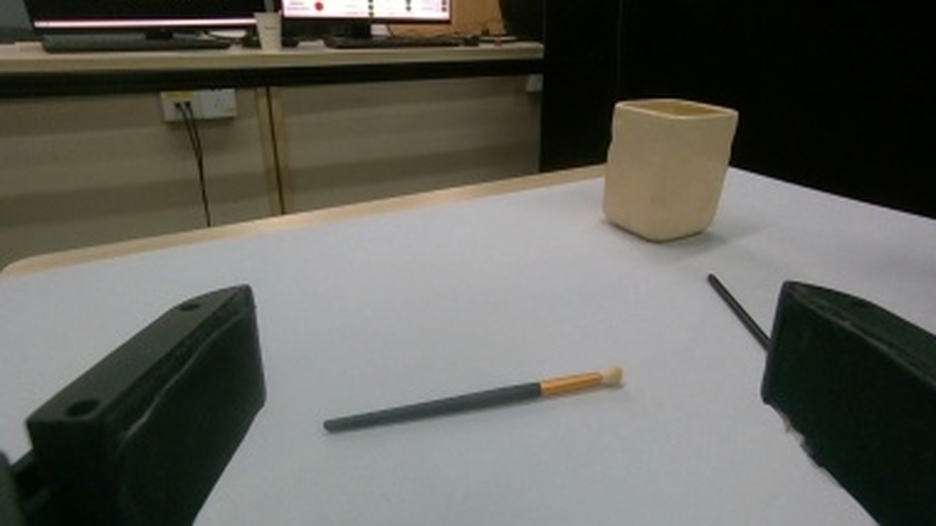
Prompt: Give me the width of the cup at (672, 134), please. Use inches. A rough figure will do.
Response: 4

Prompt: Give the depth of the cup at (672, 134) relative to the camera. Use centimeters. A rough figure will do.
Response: 43

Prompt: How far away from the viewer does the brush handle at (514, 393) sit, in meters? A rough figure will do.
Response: 0.28

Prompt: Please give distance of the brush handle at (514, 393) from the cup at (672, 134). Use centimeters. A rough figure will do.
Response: 27

